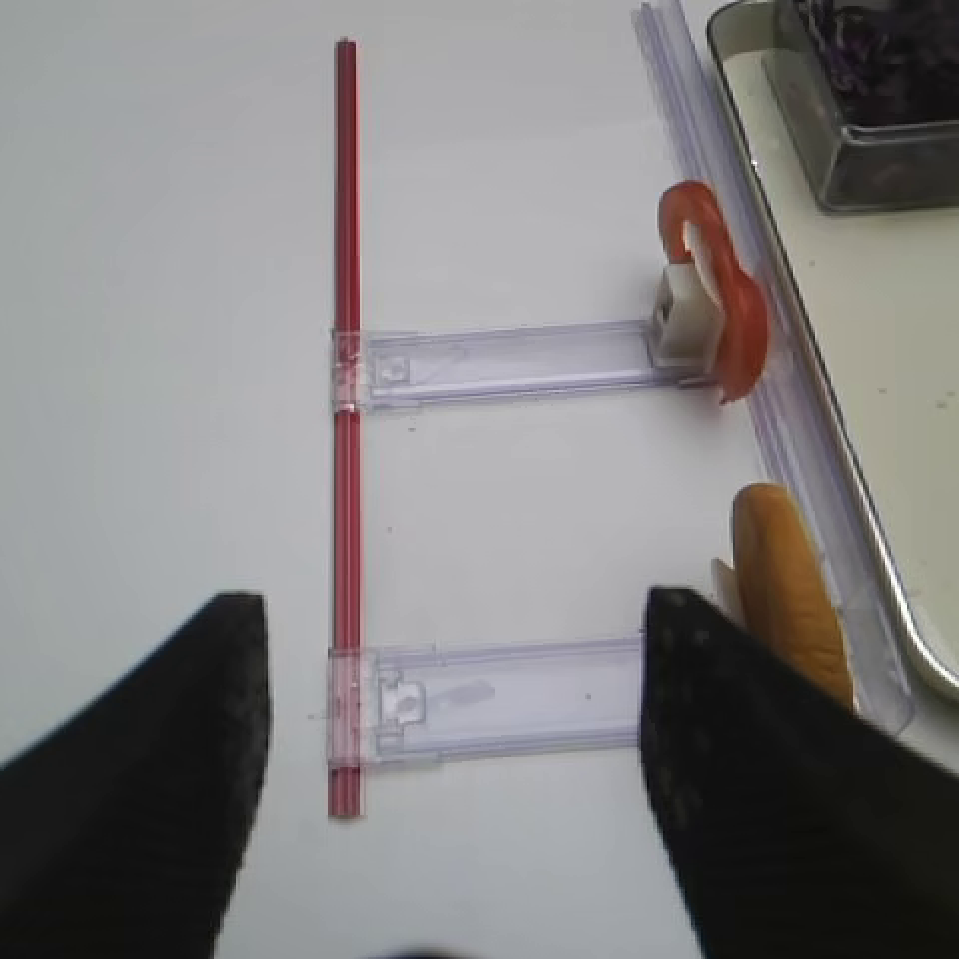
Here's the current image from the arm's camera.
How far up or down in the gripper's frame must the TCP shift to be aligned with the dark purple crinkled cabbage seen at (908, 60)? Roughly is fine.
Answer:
Move the gripper 0.06 m up.
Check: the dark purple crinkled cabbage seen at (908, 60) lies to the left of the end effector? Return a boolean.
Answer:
False
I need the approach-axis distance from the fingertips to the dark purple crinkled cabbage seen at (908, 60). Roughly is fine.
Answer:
Estimated 0.38 m.
